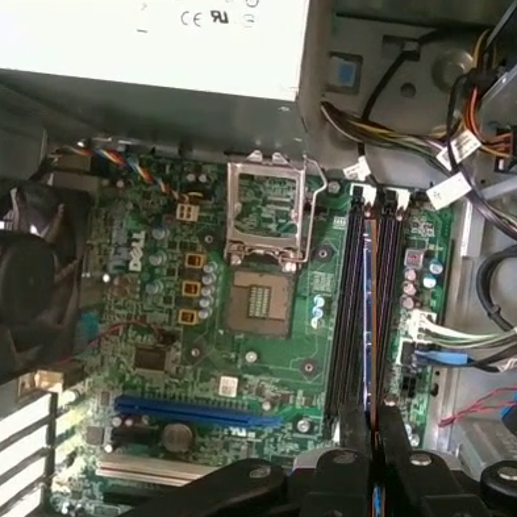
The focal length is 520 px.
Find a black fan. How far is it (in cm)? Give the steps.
Location: (20, 307)
Endpoints: (13, 376), (31, 183)
Span in the image = sqrt((31 - 13)^2 + (376 - 183)^2) = 194 px
Physical span ≈ 9.1 cm
Depth = focal length * physical span / span in the image = 520 * 9.1 / 194 = 24.4 cm
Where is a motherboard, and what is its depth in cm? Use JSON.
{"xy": [212, 282], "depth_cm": 34.0}
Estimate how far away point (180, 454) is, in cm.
34.5
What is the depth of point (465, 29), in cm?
33.6
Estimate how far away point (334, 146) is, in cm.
34.6
